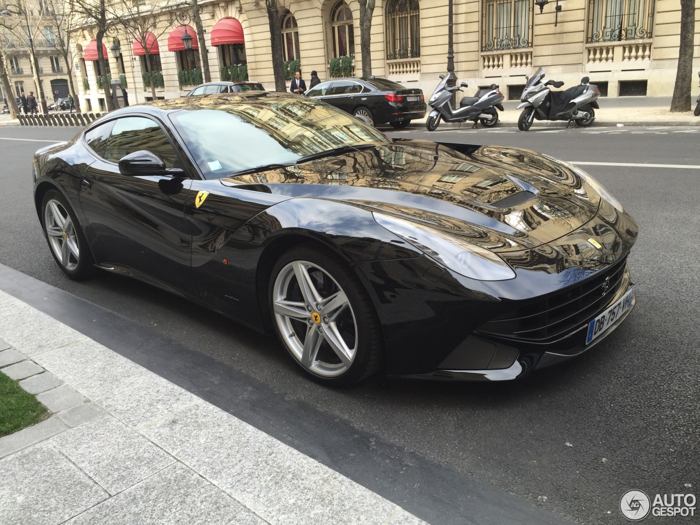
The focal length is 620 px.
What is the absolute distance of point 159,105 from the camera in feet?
14.2

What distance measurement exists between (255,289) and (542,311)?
147 cm

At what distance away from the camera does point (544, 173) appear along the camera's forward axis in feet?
12.1

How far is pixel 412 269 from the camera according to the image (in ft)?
8.60

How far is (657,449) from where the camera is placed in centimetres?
243

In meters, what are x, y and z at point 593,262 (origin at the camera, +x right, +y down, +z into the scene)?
(1.10, 0.00, 2.80)

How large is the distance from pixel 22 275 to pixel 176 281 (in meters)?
2.38

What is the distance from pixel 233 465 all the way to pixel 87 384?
1.20 meters

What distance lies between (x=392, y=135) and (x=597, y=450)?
15161 millimetres

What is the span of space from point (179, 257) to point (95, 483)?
1.58 meters

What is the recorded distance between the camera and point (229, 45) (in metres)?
35.7

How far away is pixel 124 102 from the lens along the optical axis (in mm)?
38656

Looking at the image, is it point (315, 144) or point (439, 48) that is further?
point (439, 48)

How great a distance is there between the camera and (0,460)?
8.48 ft

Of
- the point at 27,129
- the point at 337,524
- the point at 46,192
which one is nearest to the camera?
the point at 337,524

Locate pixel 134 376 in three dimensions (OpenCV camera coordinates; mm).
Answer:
(-1147, 608, 3299)

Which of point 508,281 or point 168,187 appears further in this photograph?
point 168,187

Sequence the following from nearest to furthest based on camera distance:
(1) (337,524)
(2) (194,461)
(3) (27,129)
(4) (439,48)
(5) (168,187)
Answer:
(1) (337,524) < (2) (194,461) < (5) (168,187) < (4) (439,48) < (3) (27,129)

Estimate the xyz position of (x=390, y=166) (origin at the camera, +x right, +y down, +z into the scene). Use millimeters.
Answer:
(238, -562, 3621)

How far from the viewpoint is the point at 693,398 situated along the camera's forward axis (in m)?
2.77

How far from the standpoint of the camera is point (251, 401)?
306 cm

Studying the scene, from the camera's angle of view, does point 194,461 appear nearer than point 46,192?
Yes

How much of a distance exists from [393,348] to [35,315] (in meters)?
2.84
